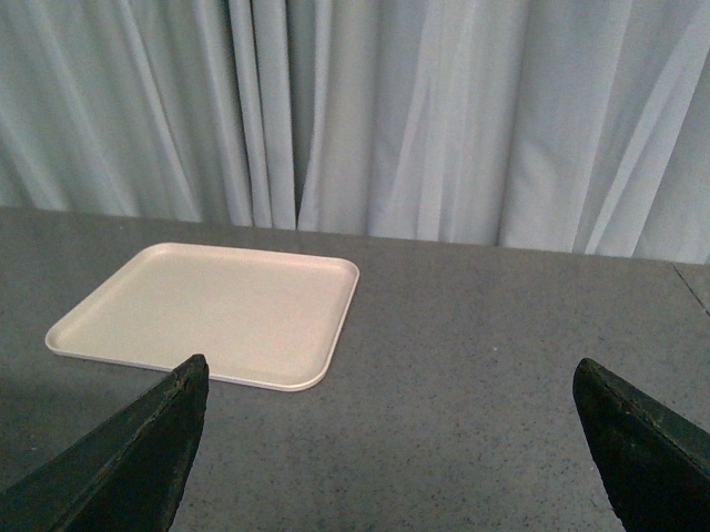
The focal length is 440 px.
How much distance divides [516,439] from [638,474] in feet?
1.020

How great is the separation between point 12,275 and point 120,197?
0.200 m

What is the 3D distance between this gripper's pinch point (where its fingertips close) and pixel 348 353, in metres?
0.357

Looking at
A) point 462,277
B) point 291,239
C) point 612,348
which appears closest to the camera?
point 612,348

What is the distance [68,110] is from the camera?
0.642 meters

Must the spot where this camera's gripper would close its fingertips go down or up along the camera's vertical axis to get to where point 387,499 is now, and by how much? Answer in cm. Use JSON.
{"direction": "down", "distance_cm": 14.4}

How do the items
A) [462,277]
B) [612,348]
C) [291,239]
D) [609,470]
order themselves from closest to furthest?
[609,470]
[612,348]
[462,277]
[291,239]

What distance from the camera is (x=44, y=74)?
636mm

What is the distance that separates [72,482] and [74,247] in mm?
709

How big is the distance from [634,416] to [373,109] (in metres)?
0.532

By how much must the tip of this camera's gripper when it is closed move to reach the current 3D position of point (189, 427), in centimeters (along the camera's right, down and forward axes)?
(-4.1, 0.9, -1.2)

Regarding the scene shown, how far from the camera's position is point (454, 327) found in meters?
0.484

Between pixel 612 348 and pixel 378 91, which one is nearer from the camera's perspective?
pixel 612 348

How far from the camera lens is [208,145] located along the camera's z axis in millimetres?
654

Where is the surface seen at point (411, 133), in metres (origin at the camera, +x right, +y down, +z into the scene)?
(0.068, -0.168, 0.538)

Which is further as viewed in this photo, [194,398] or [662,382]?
[662,382]

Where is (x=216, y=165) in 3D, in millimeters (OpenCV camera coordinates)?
(-210, -160, 669)

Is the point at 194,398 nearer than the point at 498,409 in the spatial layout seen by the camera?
Yes

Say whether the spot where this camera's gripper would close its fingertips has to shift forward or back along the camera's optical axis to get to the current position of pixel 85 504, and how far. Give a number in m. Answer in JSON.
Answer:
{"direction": "back", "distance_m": 0.040}

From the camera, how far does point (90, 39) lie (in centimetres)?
60.2

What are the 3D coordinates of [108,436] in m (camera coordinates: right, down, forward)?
(-0.040, 0.027, 0.072)

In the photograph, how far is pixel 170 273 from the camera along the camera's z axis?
1.934 ft

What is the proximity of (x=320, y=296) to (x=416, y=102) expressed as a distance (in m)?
0.256

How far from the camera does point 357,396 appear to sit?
403 millimetres

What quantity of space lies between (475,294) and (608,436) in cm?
46.2

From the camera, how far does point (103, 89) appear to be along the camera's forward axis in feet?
2.097

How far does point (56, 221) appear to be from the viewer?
742mm
